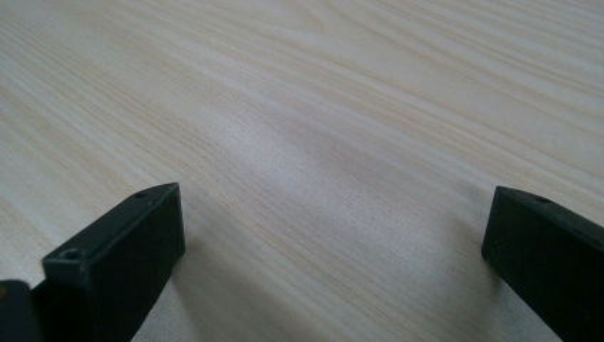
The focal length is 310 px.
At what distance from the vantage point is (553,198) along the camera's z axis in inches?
4.19

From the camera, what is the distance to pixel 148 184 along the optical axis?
0.11 metres

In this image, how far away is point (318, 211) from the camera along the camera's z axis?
4.10 inches

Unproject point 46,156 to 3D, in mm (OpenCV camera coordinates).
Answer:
(-94, -5, 114)

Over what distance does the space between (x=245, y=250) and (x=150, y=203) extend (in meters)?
0.04

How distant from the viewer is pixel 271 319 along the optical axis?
3.51 inches

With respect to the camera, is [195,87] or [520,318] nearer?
[520,318]

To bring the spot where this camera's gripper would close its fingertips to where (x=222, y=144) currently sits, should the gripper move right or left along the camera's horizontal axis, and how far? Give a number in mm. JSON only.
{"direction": "left", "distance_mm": 38}

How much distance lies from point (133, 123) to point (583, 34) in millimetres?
202

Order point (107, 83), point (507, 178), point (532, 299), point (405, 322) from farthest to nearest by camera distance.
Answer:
1. point (107, 83)
2. point (507, 178)
3. point (405, 322)
4. point (532, 299)

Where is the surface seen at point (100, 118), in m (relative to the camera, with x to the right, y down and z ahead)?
(-0.079, -0.020, 0.121)

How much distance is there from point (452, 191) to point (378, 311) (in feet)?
0.16

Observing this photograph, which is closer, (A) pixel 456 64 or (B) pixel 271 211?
(B) pixel 271 211

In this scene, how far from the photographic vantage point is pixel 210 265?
96mm

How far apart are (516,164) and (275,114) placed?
91mm

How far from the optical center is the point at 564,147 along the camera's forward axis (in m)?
0.12

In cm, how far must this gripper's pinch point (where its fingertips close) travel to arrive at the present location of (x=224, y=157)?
3.9

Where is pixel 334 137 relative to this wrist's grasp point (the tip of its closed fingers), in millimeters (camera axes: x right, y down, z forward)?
(3, -19, 5)

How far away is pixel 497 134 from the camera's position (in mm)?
118

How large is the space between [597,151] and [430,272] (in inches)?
3.23

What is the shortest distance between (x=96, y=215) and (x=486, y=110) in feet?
0.49

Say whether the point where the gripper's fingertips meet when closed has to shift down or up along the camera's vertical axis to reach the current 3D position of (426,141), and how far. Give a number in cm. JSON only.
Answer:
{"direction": "up", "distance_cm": 1.8}

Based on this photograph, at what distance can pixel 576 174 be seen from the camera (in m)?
0.11

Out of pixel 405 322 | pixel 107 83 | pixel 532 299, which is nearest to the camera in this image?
pixel 532 299

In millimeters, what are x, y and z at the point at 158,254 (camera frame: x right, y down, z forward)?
(-33, 19, 72)

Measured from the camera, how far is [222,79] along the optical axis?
0.428 feet

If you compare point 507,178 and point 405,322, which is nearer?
point 405,322
